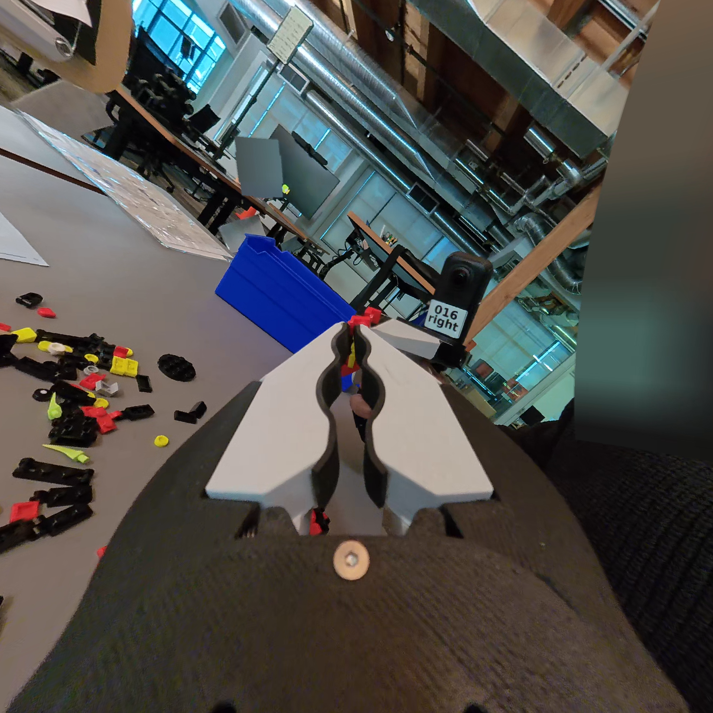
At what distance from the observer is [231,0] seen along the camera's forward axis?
15.391 ft

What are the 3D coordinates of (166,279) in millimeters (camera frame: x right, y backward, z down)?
(-245, -386, -99)

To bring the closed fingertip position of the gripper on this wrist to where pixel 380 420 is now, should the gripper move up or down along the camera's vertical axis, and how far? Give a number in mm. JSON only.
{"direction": "down", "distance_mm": 32}

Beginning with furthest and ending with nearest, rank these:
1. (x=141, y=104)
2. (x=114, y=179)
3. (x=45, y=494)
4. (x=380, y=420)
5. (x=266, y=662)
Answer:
(x=141, y=104)
(x=114, y=179)
(x=45, y=494)
(x=380, y=420)
(x=266, y=662)

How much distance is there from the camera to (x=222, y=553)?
51 mm

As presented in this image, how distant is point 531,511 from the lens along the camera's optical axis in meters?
0.062

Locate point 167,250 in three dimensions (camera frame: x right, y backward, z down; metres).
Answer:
(-0.288, -0.456, -0.162)

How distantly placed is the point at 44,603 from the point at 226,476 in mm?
124

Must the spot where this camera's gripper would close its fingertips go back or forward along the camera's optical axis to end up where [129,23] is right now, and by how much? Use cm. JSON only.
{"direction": "forward", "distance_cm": 15.9}

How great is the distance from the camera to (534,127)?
241.5 cm

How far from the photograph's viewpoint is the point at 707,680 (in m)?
0.123

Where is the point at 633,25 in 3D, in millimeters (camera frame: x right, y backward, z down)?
(1951, -2105, -2327)

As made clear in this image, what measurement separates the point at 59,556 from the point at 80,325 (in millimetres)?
172

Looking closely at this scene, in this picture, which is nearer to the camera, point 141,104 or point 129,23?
point 129,23

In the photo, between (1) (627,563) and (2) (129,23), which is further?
(2) (129,23)

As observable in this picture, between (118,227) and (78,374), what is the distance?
0.305m

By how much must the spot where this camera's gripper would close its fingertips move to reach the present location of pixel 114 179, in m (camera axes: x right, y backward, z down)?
(-0.422, -0.369, -0.295)

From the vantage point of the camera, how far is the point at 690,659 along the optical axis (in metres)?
0.130

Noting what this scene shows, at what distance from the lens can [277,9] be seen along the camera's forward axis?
168.33 inches

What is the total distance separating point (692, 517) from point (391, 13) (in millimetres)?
5153

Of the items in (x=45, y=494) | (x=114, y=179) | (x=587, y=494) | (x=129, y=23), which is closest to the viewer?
(x=45, y=494)

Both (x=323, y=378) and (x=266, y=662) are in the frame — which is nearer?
(x=266, y=662)

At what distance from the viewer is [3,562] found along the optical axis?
0.117 meters

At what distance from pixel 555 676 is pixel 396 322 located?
16.8 cm

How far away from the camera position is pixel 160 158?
234.4cm

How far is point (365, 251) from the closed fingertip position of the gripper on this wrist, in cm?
193.5

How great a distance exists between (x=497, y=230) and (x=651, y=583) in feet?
17.458
